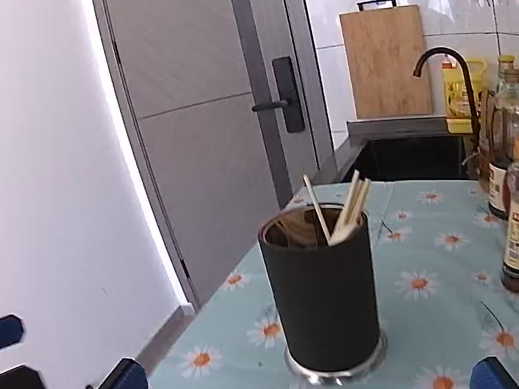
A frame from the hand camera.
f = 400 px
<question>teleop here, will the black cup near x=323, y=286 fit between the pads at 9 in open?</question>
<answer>Yes</answer>
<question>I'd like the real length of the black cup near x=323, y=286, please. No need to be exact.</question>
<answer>About 18 cm</answer>
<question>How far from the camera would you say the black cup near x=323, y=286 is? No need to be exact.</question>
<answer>About 36 cm</answer>
